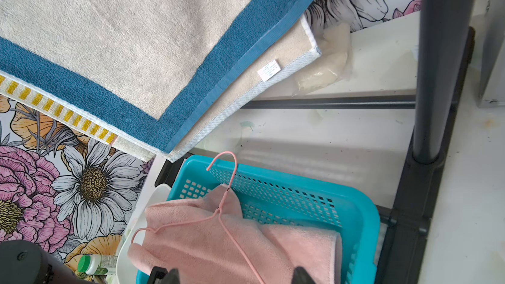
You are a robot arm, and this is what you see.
Which is closer to the end-of-arm tool, the basket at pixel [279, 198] or the pink towel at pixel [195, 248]?
Answer: the basket
